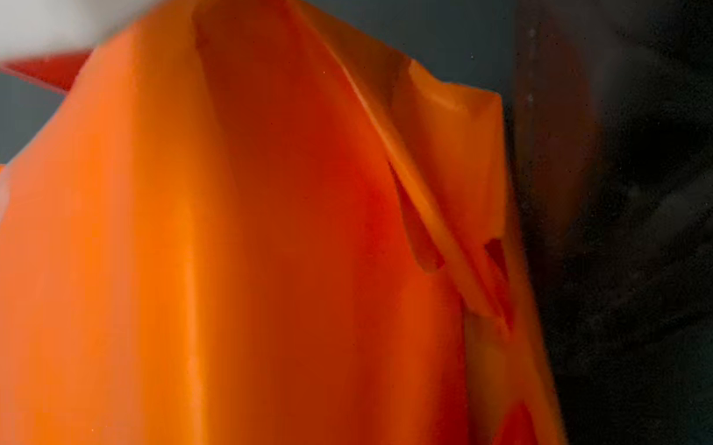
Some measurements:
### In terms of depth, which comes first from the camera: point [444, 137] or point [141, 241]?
Point [141, 241] is nearer.

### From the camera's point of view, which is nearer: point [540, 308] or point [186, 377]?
Point [186, 377] sits closer.

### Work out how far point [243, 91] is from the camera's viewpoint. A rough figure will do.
Close to 0.10 m.

